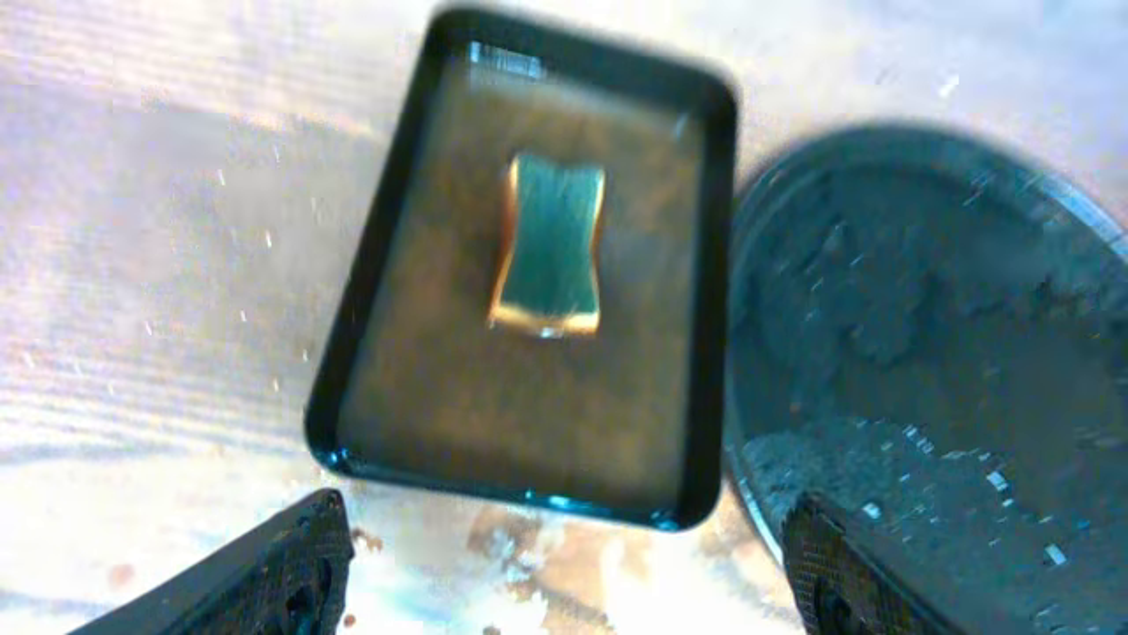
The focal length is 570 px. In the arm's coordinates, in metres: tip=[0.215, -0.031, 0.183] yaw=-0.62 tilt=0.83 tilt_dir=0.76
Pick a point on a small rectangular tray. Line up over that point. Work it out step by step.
Small rectangular tray: at (372, 336)
Where the gripper would land: (481, 525)
Offset right in the image ≈ -0.060 m
Offset up in the image ≈ 0.090 m
Image right, in the arm's axes = (cos(yaw), sin(yaw)) = (cos(-0.62), sin(-0.62)) = (0.814, -0.581)
Image up, in the arm's axes = (-sin(yaw), cos(yaw)) = (0.581, 0.814)
Move = offset right * image right + offset up * image up = -0.060 * (0.814, -0.581) + 0.090 * (0.581, 0.814) = (0.003, 0.108) m
Goal = tip + move = (0.215, -0.031) + (0.003, 0.108) = (0.218, 0.077) m
Distance to move = sqrt(0.003^2 + 0.108^2) = 0.108 m
Already lined up (within 0.02 m)? 0.108 >= 0.02, so no
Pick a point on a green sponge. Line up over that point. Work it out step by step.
Green sponge: at (550, 244)
Where the gripper would land: (481, 525)
Offset right in the image ≈ 0.025 m
Offset up in the image ≈ 0.137 m
Image right, in the arm's axes = (cos(yaw), sin(yaw)) = (cos(-0.62), sin(-0.62)) = (0.814, -0.581)
Image up, in the arm's axes = (-sin(yaw), cos(yaw)) = (0.581, 0.814)
Move = offset right * image right + offset up * image up = 0.025 * (0.814, -0.581) + 0.137 * (0.581, 0.814) = (0.100, 0.097) m
Goal = tip + move = (0.215, -0.031) + (0.100, 0.097) = (0.315, 0.066) m
Distance to move = sqrt(0.100^2 + 0.097^2) = 0.139 m
Already lined up (within 0.02 m)? 0.139 >= 0.02, so no
